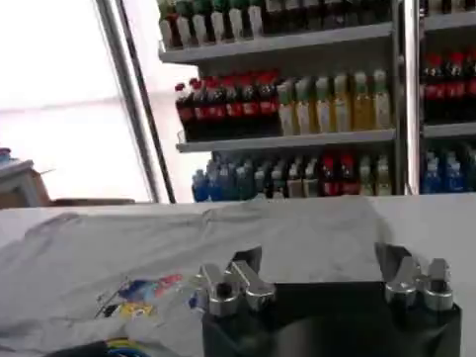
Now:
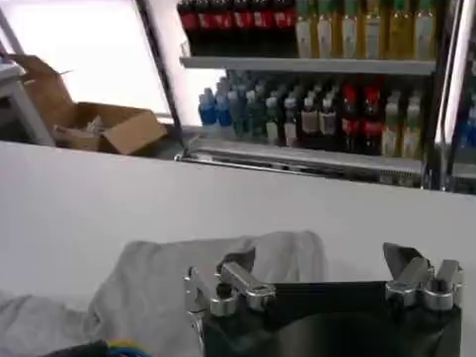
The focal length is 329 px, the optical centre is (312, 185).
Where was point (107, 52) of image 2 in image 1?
[91, 150]
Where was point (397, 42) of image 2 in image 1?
[361, 117]
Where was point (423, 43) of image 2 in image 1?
[382, 115]
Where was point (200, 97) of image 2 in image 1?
[193, 177]
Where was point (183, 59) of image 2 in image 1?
[178, 146]
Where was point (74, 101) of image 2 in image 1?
[51, 198]
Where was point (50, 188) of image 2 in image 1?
[126, 228]
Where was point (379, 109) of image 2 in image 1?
[354, 171]
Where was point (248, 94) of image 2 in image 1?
[238, 170]
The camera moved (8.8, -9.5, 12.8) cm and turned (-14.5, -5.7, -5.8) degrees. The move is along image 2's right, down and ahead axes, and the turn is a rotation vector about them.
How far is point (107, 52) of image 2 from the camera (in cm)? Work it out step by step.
Match in image 1: (91, 150)
Lens distortion: small
Corrected for the turn = (91, 150) rotated by (14.5, 5.7, 5.8) degrees = (132, 45)
Parallax in x = 132 - 107 = 25 px
Pixels from centre = 132 - 312 = -180 px
Depth = (focal length · move right - pixels from centre · move ahead) / parallax = (329 · 8.8 - (-180) · 12.8) / 25 = (2895.2 - (-2304)) / 25 = 5199.2 / 25 = 208.0 cm
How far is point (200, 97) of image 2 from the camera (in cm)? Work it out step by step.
Match in image 1: (193, 177)
Lens distortion: small
Corrected for the turn = (193, 177) rotated by (14.5, 5.7, 5.8) degrees = (230, 82)
Parallax in x = 230 - 200 = 30 px
Pixels from centre = 230 - 312 = -82 px
Depth = (focal length · move right - pixels from centre · move ahead) / parallax = (329 · 8.8 - (-82) · 12.8) / 30 = (2895.2 - (-1049.6)) / 30 = 3944.8 / 30 = 131.5 cm
